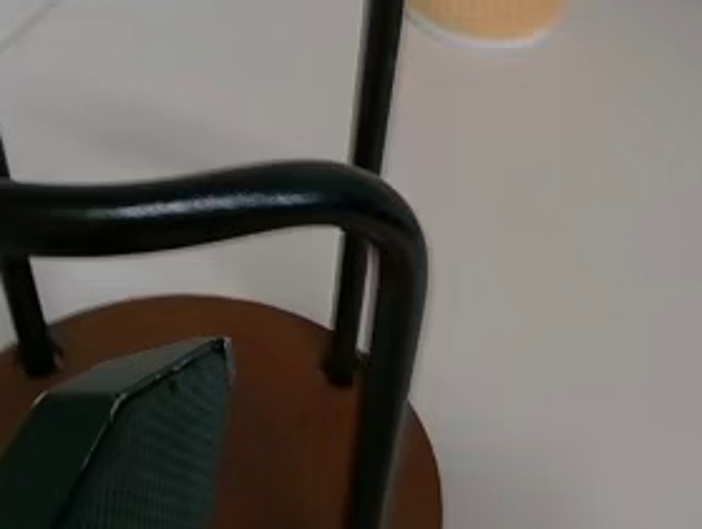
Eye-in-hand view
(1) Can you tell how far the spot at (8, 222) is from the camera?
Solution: 83 mm
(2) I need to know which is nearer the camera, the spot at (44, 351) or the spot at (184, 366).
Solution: the spot at (184, 366)
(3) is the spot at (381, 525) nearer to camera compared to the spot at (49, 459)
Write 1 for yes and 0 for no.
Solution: 0
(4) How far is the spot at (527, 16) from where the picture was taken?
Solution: 321 mm
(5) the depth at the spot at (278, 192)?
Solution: 91 mm
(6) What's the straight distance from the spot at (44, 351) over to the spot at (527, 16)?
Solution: 188 mm
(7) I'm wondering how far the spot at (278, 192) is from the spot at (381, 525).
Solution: 75 mm
